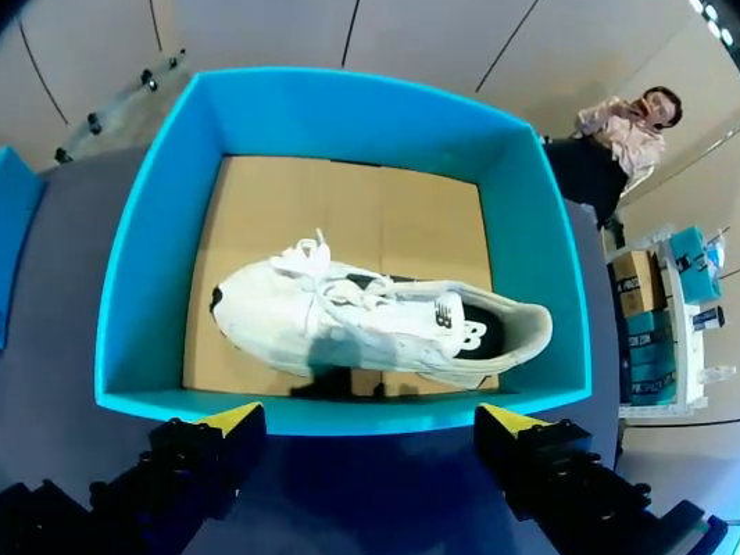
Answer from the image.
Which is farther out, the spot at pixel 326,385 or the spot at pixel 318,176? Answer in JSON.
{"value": "spot at pixel 318,176"}

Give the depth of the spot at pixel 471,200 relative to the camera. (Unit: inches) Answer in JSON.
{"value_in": 15.1}

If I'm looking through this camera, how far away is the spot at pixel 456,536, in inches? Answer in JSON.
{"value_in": 9.4}

